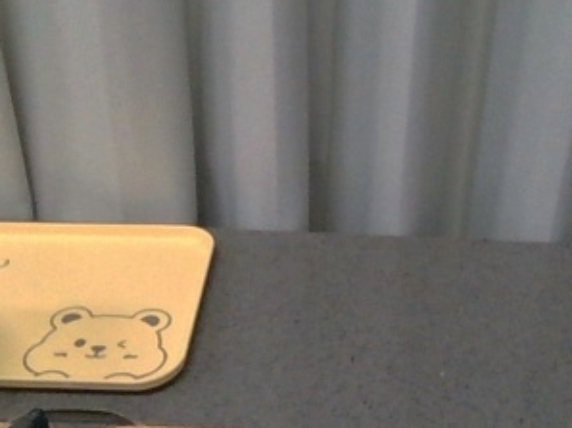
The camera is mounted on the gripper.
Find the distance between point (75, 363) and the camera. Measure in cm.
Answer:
55.2
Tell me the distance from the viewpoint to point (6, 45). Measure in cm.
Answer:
68.6
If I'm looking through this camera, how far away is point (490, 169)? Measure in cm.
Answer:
72.6
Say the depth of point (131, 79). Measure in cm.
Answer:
66.9
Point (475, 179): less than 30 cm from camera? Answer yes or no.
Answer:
No.
